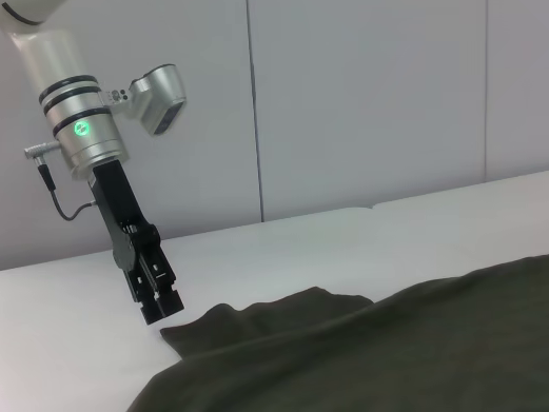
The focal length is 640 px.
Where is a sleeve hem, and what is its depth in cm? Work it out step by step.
Position in the image: (193, 328)
Endpoints: (164, 341), (343, 295)
Size in pixels = √((343 - 164)² + (341 - 295)²) = 185 px
Physical size ≈ 19.0 cm
Depth = focal length · physical size / size in pixels = 640 · 19.0 / 185 = 65.7 cm
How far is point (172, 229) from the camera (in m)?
0.927
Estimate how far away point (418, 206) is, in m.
0.952
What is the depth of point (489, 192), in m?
0.993
